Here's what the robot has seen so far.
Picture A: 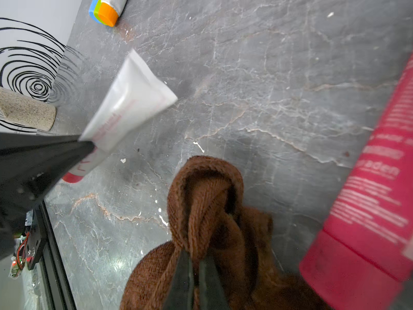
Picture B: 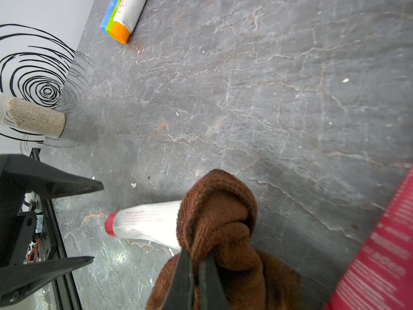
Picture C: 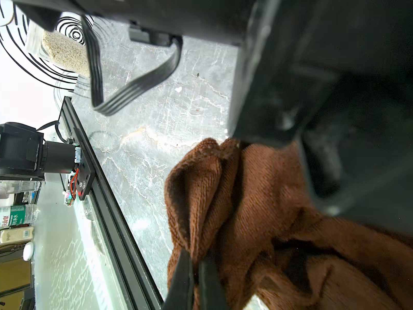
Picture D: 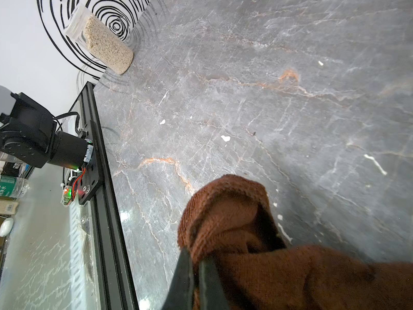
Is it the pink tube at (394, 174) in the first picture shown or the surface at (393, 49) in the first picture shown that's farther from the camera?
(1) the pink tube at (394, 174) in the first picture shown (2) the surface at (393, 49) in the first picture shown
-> (2)
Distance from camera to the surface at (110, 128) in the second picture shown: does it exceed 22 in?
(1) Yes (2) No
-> (2)
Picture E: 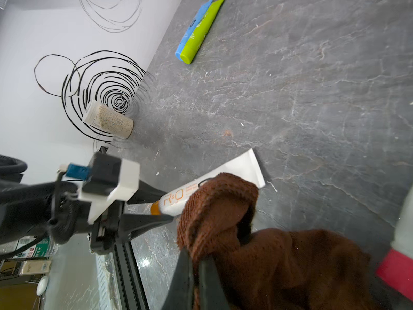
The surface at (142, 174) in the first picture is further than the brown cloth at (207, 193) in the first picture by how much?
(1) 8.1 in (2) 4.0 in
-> (2)
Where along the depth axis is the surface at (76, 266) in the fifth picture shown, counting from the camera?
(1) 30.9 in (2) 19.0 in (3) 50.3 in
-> (2)
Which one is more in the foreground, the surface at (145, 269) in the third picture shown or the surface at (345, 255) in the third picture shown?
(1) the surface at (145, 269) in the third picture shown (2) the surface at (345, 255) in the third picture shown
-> (2)
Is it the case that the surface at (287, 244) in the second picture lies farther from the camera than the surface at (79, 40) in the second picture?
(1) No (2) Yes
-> (1)
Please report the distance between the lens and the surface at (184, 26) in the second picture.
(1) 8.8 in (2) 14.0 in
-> (1)
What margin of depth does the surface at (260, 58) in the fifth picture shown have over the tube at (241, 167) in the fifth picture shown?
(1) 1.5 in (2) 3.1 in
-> (1)
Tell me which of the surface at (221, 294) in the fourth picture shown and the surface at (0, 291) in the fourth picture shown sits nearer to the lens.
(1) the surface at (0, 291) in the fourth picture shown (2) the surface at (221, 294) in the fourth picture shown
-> (2)
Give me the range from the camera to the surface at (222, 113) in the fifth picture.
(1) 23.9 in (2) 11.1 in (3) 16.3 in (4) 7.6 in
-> (2)
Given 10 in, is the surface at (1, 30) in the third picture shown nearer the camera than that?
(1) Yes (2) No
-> (2)
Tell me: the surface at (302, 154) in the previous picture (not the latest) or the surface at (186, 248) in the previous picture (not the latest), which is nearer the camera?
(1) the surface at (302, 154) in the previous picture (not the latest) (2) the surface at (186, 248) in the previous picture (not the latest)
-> (2)
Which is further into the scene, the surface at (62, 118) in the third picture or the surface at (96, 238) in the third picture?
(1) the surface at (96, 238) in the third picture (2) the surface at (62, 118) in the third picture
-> (2)
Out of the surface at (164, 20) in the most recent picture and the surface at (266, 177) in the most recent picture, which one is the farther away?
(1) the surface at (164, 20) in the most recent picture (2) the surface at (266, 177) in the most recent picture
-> (1)
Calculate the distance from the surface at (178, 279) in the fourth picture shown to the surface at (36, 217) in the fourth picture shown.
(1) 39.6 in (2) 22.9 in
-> (2)
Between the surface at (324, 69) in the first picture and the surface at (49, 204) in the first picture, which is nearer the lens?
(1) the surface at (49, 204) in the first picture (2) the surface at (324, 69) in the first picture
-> (2)
